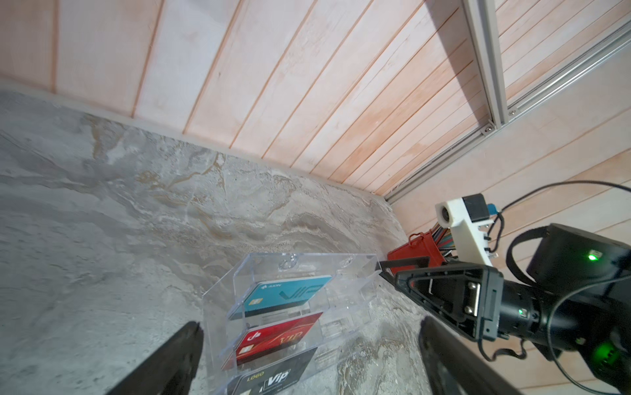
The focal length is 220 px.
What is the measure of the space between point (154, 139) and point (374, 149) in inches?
18.74

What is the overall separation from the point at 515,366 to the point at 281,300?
751 millimetres

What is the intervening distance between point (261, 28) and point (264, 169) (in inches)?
7.68

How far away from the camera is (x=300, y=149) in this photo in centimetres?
47.9

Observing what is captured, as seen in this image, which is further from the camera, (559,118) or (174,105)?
(559,118)

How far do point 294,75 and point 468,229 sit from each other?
313mm

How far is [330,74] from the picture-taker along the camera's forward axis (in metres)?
0.368

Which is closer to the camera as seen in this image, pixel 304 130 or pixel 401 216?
pixel 304 130

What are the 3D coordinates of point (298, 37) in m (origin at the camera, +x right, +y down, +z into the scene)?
(-0.014, -0.215, 0.306)

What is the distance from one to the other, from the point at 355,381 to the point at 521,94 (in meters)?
0.769

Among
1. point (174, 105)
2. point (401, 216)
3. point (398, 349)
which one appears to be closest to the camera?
point (174, 105)

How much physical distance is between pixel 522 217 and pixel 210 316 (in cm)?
78.3

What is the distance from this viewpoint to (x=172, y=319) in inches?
7.91

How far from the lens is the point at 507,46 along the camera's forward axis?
45.1 centimetres

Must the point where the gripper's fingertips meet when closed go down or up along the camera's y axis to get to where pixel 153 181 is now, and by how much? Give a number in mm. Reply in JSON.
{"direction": "up", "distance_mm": 75}

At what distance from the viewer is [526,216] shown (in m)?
0.595

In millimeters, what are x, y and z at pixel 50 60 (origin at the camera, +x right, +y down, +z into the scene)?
(-274, -142, 234)

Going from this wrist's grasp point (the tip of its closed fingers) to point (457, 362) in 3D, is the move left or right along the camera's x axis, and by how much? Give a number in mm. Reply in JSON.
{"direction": "right", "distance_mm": 47}

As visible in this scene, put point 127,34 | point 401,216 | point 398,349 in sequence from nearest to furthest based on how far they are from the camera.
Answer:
point 127,34 → point 398,349 → point 401,216

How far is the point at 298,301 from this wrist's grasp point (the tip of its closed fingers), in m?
0.142

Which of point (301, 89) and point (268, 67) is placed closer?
point (268, 67)

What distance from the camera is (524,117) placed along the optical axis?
614mm

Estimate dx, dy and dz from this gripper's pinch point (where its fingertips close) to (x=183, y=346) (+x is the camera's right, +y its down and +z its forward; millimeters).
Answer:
(-45, -3, -14)

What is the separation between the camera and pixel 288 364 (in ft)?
0.676

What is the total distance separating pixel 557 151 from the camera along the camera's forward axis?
0.568 m

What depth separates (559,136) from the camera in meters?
0.567

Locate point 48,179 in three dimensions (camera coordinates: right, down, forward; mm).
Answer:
(-229, -20, 194)
